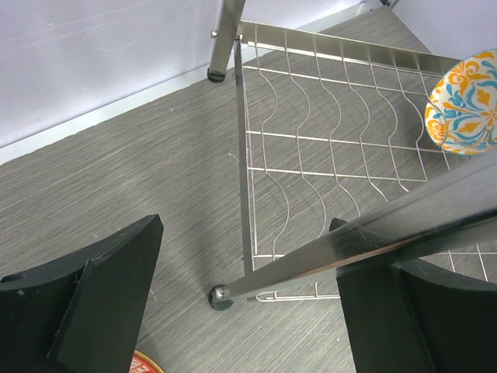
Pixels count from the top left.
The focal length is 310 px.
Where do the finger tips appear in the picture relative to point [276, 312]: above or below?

above

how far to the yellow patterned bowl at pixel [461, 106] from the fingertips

15.2in

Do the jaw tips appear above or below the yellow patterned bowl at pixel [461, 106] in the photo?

below

